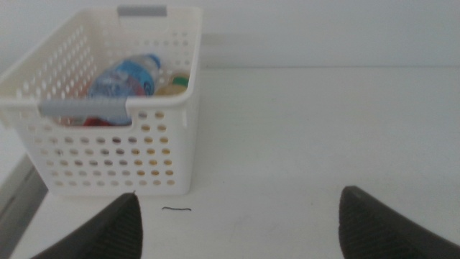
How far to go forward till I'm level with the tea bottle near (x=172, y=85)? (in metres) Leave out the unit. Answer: 0.36
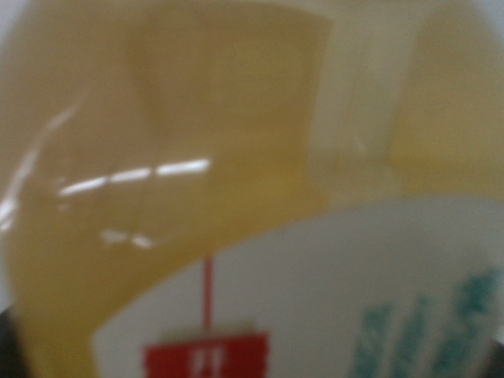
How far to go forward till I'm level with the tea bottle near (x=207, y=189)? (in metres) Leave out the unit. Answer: 0.11
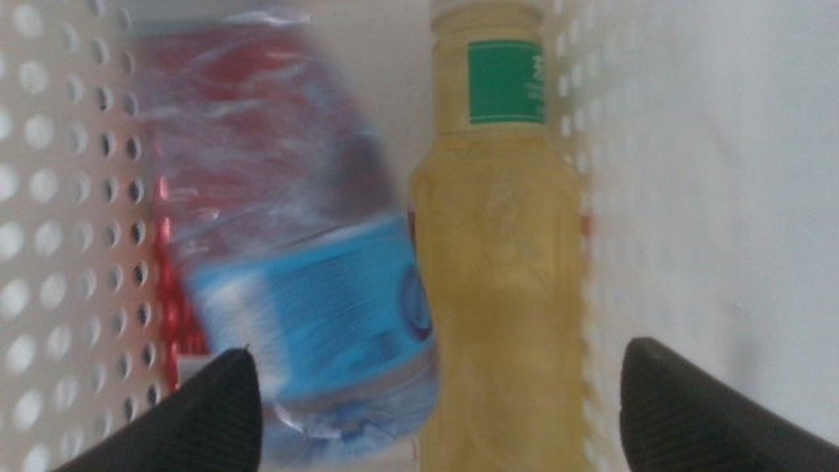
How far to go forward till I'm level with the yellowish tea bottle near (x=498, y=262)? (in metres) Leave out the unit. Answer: 0.09
